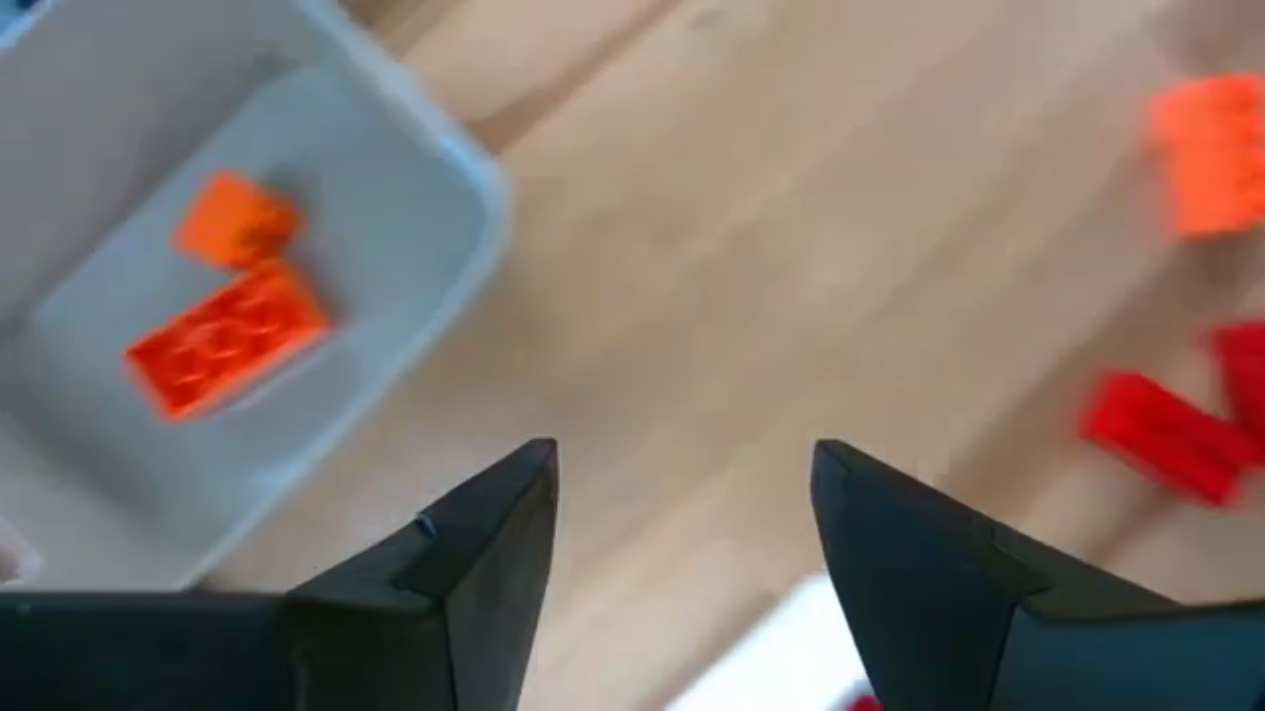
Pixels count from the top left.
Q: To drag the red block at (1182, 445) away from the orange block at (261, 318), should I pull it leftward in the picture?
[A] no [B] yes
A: A
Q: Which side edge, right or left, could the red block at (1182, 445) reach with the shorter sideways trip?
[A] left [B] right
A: B
